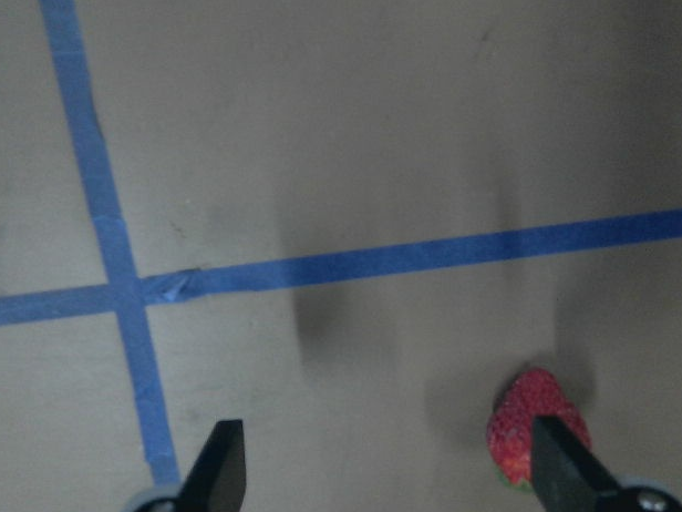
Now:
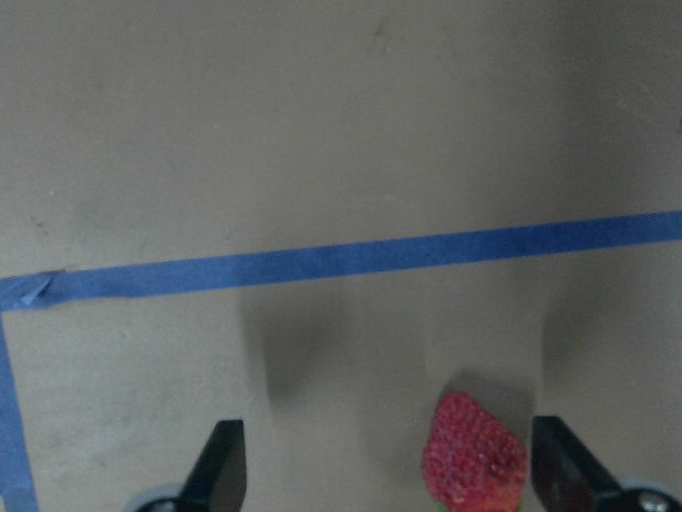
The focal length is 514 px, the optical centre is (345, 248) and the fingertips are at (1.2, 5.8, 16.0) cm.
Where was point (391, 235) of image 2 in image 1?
[493, 229]
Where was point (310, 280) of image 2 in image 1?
[418, 272]
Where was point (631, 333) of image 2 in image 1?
out of view
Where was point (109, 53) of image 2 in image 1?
[235, 73]
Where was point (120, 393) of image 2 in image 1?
[248, 376]
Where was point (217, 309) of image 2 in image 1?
[335, 300]
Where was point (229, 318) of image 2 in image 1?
[346, 308]
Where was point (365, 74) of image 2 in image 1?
[471, 79]
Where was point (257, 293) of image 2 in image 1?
[371, 284]
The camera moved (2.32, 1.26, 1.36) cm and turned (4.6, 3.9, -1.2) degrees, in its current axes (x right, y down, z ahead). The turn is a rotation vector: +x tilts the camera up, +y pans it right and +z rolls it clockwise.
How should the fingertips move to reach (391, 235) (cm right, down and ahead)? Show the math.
Match in image 1: (493, 229)
Lens distortion: small
Corrected for the turn = (493, 229) rotated by (-4.6, -3.9, 1.2) degrees = (456, 273)
Disparity in x = 456 - 391 = 65 px
Pixels from centre = 456 - 345 = 111 px
Depth = (focal length · move right - pixels from centre · move ahead) / disparity = (514 · 2.32 - 111 · 1.36) / 65 = (1192.48 - 150.96) / 65 = 1041.52 / 65 = 16.0 cm
Right of the camera = (x - centre x) · depth / focal length = (391 - 345) · 16.0 / 514 = 1.4 cm
Down from the camera = (y - centre y) · depth / focal length = (235 - 248) · 16.0 / 514 = -0.4 cm
Offset = (right, down, depth) - fingertips = (1.4, -0.4, 16.0) - (1.2, 5.8, 16.0) = (0.2, -6.2, 0.0) cm
Between the fingers? no
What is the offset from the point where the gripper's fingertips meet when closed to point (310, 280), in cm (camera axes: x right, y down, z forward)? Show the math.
Match in image 1: (418, 272)
Lens distortion: small
Corrected for the turn = (418, 272) rotated by (-4.6, -3.9, 1.2) degrees = (382, 314)
Disparity in x = 382 - 310 = 72 px
Pixels from centre = 382 - 345 = 37 px
Depth = (focal length · move right - pixels from centre · move ahead) / disparity = (514 · 2.32 - 37 · 1.36) / 72 = (1192.48 - 50.32) / 72 = 1142.16 / 72 = 15.9 cm
Right of the camera = (x - centre x) · depth / focal length = (310 - 345) · 15.9 / 514 = -1.1 cm
Down from the camera = (y - centre y) · depth / focal length = (280 - 248) · 15.9 / 514 = 1.0 cm
Offset = (right, down, depth) - fingertips = (-1.1, 1.0, 15.9) - (1.2, 5.8, 16.0) = (-2.3, -4.8, -0.1) cm
Between the fingers? no
